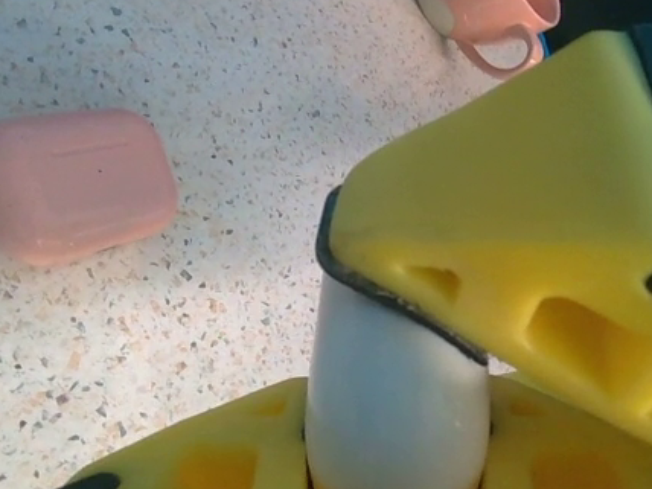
Pixel (x=448, y=322): less than 10 cm from camera? Return a boolean.
=> true
Estimate how far from the lens pixel (x=297, y=259) is. Answer in a sentence.
=> Measured from the camera, pixel (x=297, y=259) is 27.0 cm away.
What is the depth value of pixel (x=197, y=271)? Answer in a sentence.
=> From the viewpoint of this photo, pixel (x=197, y=271) is 23.0 cm away.
Distance, pixel (x=197, y=271) to pixel (x=297, y=259)? Answer in a sentence.
=> Pixel (x=197, y=271) and pixel (x=297, y=259) sit about 5.3 cm from each other.
Is pixel (x=159, y=278) more in the foreground than pixel (x=47, y=436)? Return a boolean.
=> false
Tell me the distance from the camera to pixel (x=15, y=191). Answer in a sentence.
=> The depth of pixel (x=15, y=191) is 17.1 cm.
From this vantage point, how far off is pixel (x=14, y=355)? Answer in a sentence.
=> Pixel (x=14, y=355) appears at a camera distance of 18.0 cm.
